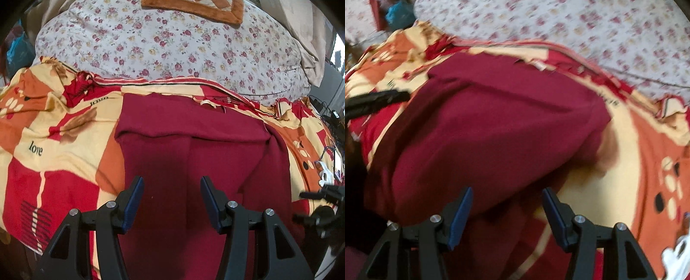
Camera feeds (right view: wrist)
depth of pixel 557,117 -> 195 millimetres
What's the distance from my viewpoint to pixel 504,115? -> 220 millimetres
How far does the camera sit from pixel 625,217? -> 148 millimetres
